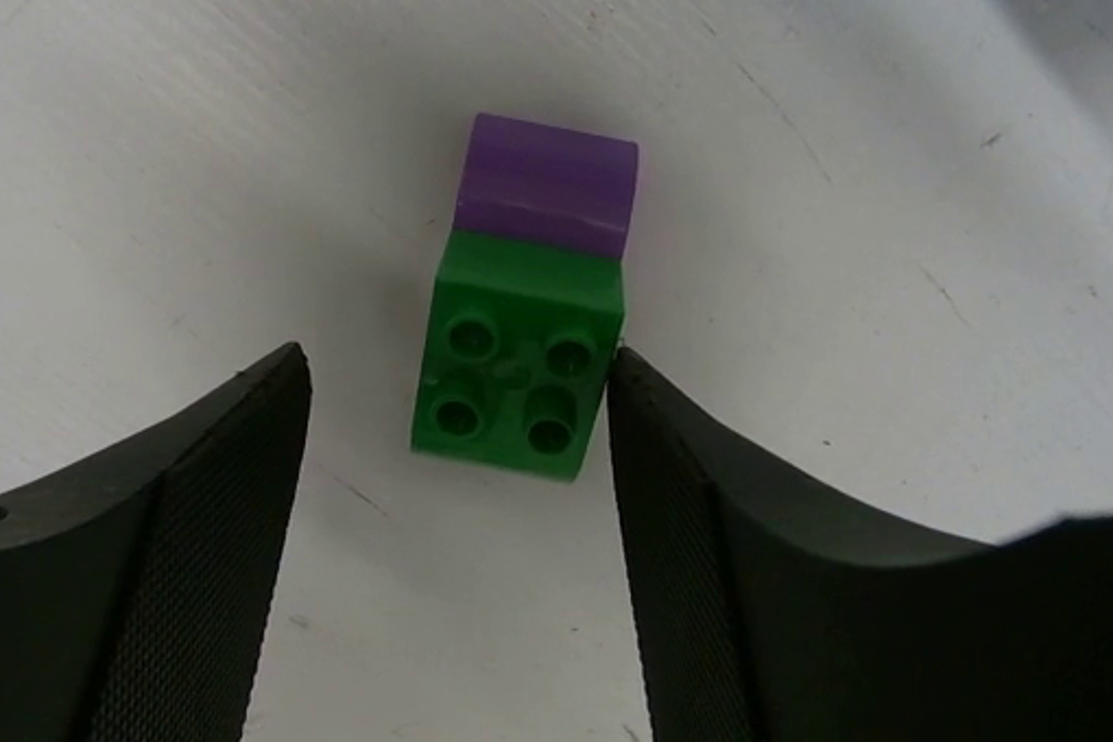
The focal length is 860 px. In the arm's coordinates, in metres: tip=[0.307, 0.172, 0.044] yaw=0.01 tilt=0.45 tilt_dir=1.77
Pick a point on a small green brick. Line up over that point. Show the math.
Small green brick: at (516, 358)
Where the gripper would land: (455, 365)
Offset right in the picture ≈ 0.011 m
Offset up in the picture ≈ 0.005 m
Picture right, in the arm's axes = (cos(yaw), sin(yaw)) = (cos(0.01), sin(0.01)) = (1.000, 0.010)
Picture up, in the arm's axes = (-sin(yaw), cos(yaw)) = (-0.010, 1.000)
Move = offset right · picture right + offset up · picture up = 0.011 · (1.000, 0.010) + 0.005 · (-0.010, 1.000) = (0.011, 0.005) m
Goal = tip + move = (0.307, 0.172) + (0.011, 0.005) = (0.318, 0.177) m
Distance to move = √(0.011² + 0.005²) = 0.012 m
Lined up before moving (within 0.02 m)? 0.012 < 0.02, so yes
